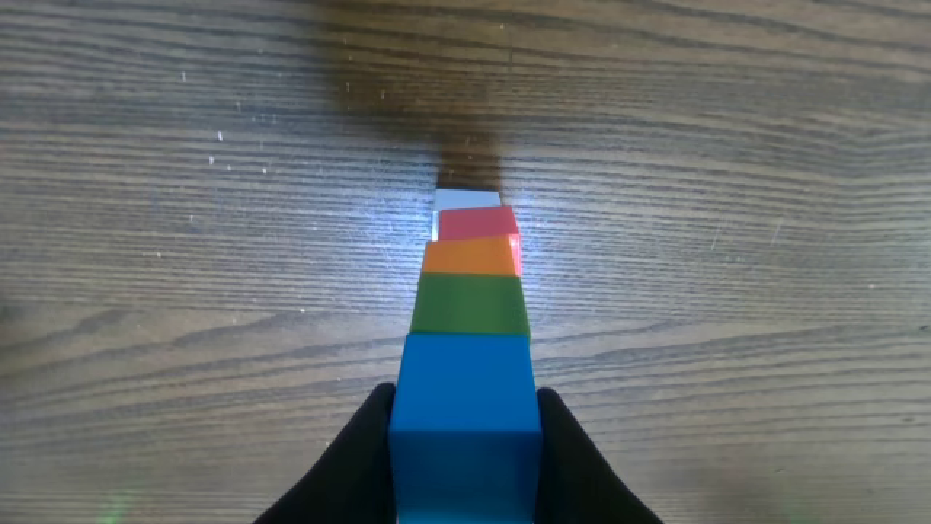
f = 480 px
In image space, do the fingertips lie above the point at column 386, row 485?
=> Yep
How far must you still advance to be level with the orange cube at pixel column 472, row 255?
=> 4.3 centimeters
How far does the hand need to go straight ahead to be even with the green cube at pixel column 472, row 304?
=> 1.8 centimeters
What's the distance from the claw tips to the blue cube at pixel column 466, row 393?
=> 1.8 centimeters
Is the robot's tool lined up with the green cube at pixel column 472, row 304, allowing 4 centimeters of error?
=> Yep
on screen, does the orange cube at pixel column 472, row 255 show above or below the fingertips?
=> Above
